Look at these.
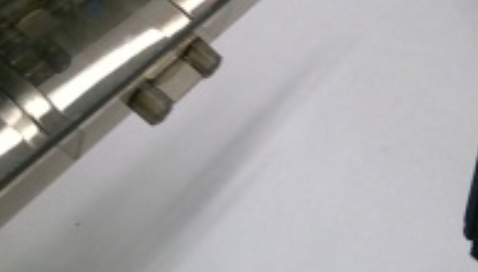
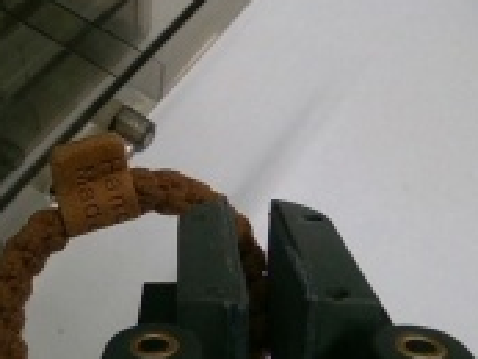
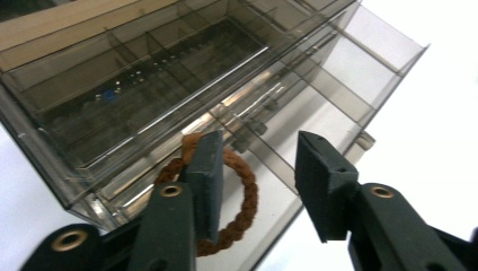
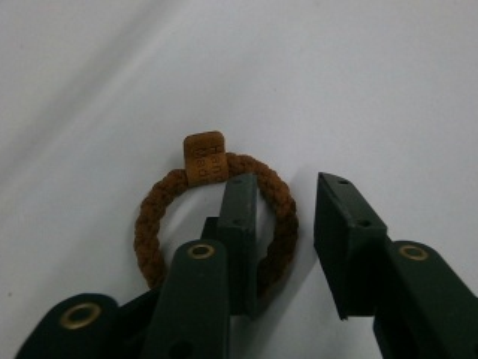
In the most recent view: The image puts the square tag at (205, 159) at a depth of 0.115 m.
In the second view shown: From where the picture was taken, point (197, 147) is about 0.276 m away.
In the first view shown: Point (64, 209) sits 0.220 m from the camera.
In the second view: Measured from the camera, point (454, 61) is 0.330 m away.
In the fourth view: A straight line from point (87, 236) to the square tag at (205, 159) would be 0.048 m long.
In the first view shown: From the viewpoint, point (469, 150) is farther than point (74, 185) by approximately 0.089 m.
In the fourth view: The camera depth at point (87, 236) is 0.113 m.
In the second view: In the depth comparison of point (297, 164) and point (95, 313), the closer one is point (95, 313).
